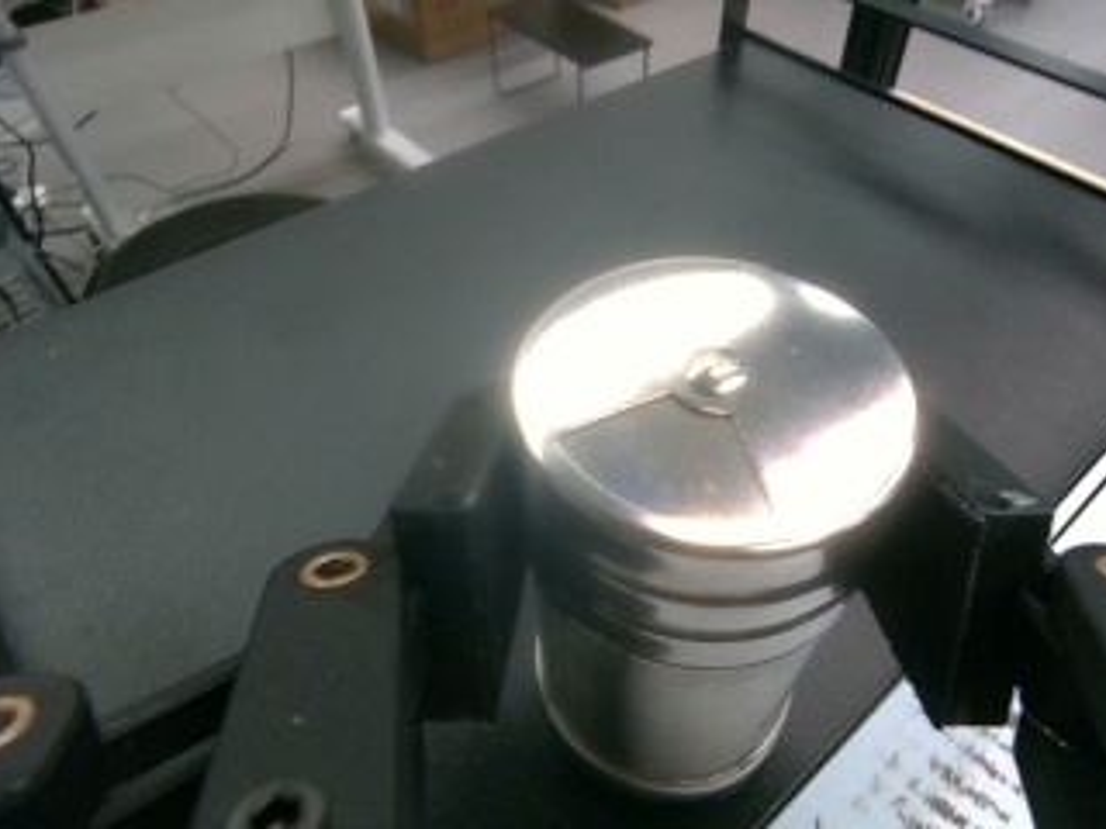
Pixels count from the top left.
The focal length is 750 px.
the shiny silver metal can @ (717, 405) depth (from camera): 6.1cm
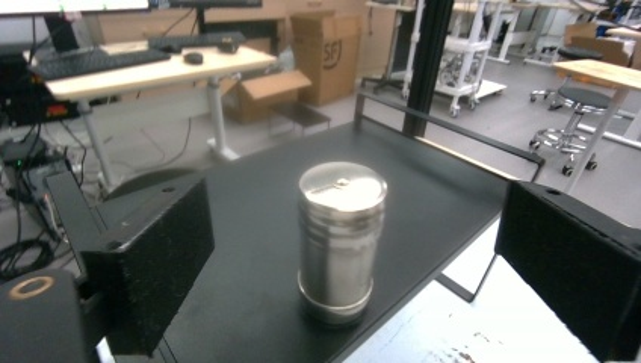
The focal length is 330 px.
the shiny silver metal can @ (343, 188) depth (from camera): 14.5cm
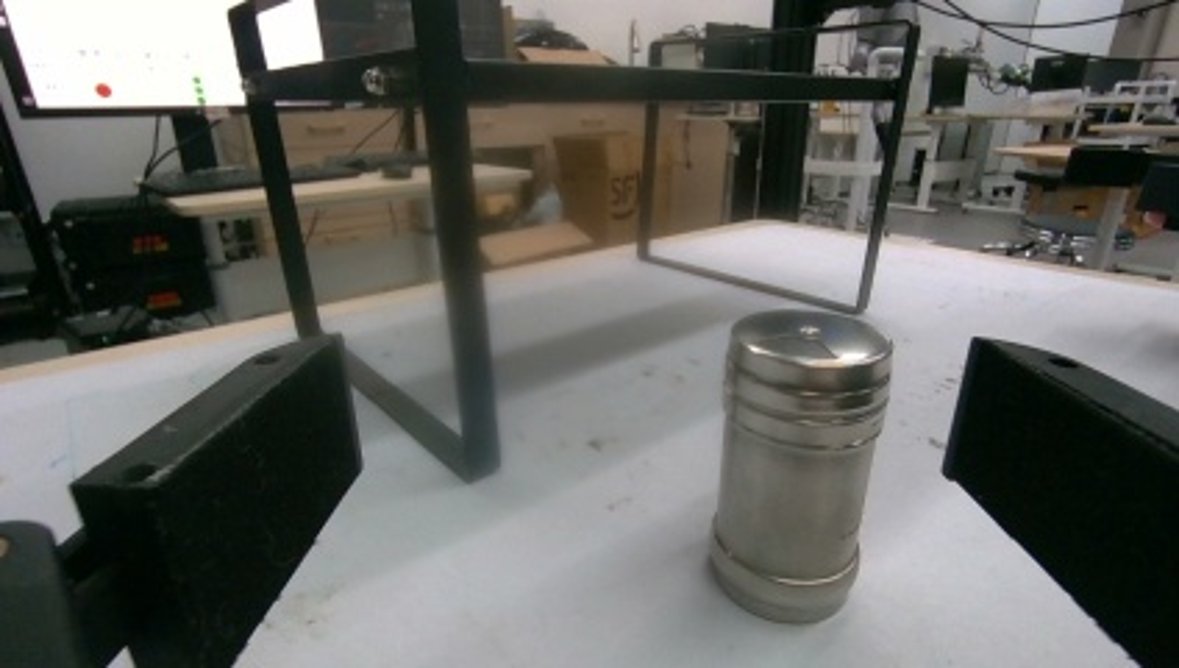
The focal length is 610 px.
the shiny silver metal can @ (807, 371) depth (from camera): 14.1cm
